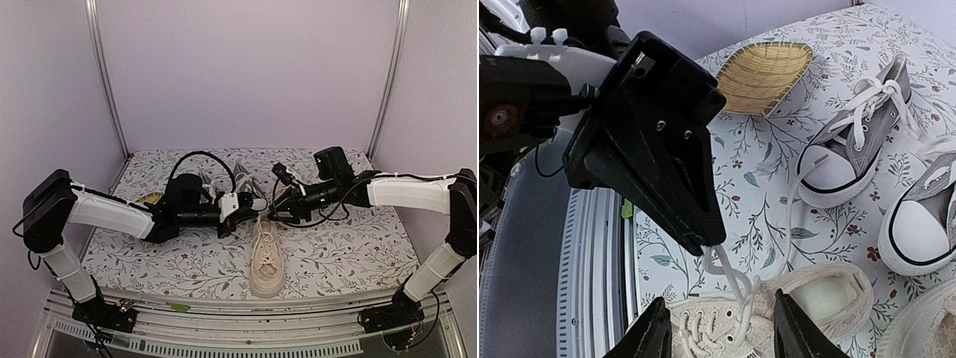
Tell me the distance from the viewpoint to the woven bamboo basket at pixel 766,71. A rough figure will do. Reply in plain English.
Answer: The z-distance from the camera to the woven bamboo basket at pixel 766,71 is 45 cm.
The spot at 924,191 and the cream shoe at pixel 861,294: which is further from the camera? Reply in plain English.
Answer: Between the spot at 924,191 and the cream shoe at pixel 861,294, the more distant from the lens is the spot at 924,191.
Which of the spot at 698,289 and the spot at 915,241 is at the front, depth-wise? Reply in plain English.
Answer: Weighing the spot at 698,289 against the spot at 915,241 for camera distance, the nearer is the spot at 915,241.
